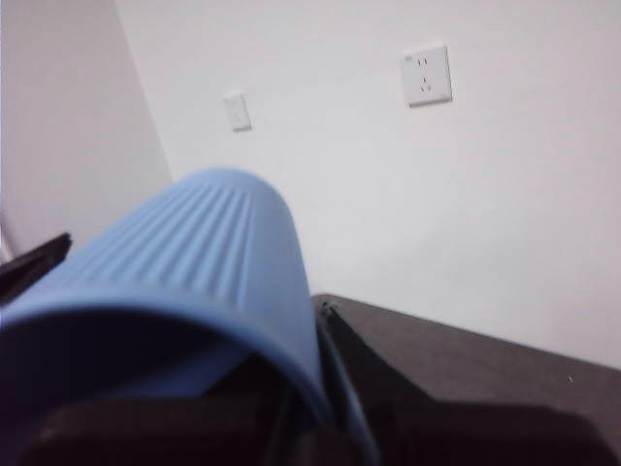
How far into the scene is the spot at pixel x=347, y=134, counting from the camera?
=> 87 cm or so.
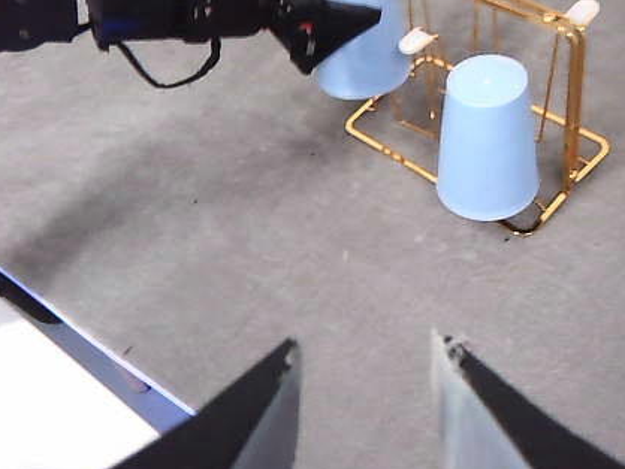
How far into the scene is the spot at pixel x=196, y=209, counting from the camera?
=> 65 cm or so.
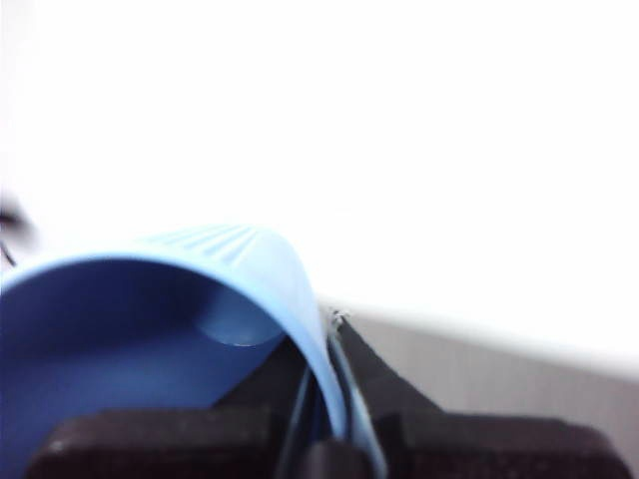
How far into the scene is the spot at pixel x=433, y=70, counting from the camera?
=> 69 cm or so.
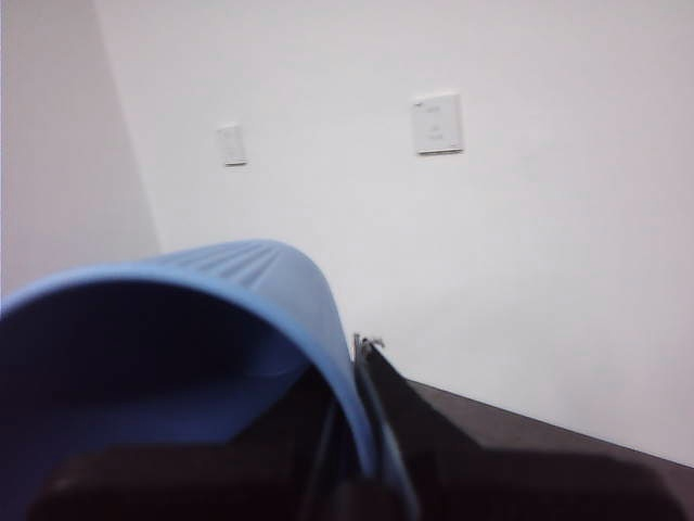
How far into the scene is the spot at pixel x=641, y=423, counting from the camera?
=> 74 cm or so.
